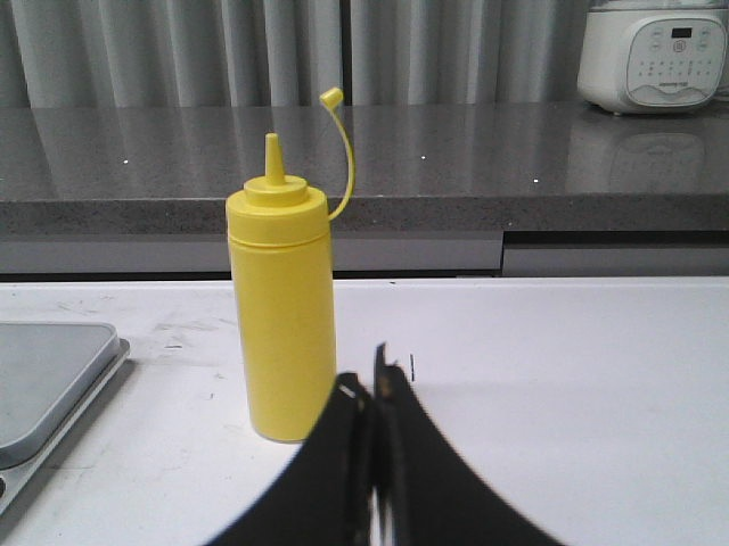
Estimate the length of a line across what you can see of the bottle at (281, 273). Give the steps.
Physical size ~ 17.5 cm
Edge pixels: (266, 437), (291, 176)
Apparent size = sqrt((291 - 266)**2 + (437 - 176)**2) = 262 px
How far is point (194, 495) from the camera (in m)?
0.339
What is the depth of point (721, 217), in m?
0.564
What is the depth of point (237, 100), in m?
1.139
